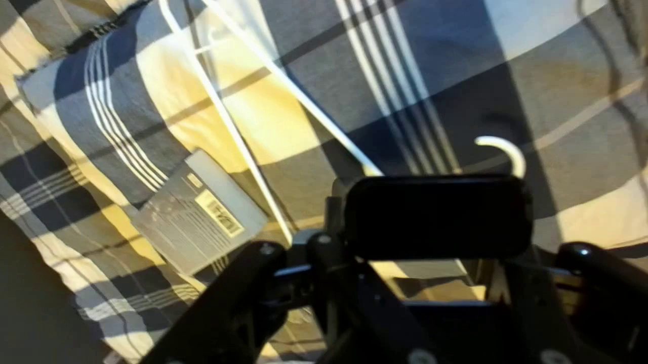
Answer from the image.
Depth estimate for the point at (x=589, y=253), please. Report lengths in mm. roughly 114 millimetres
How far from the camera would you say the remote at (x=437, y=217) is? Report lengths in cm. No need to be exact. roughly 10 centimetres
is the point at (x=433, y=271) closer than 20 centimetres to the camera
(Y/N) N
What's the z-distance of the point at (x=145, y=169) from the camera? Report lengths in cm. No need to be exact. roughly 44 centimetres
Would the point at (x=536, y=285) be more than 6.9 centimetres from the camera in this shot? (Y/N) Y
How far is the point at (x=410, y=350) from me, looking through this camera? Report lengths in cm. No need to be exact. roughly 7 centimetres
